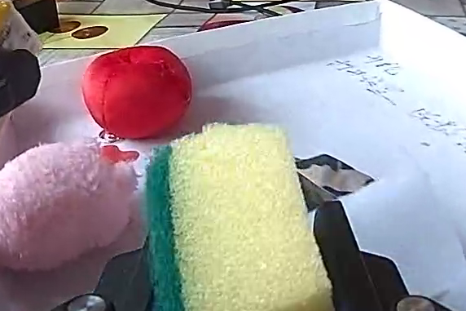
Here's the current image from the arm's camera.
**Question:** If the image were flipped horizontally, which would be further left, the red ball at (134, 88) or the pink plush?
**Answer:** The red ball

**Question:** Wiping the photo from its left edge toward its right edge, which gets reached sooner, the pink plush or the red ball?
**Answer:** The pink plush

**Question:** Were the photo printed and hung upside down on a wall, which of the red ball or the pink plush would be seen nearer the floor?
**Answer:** The red ball

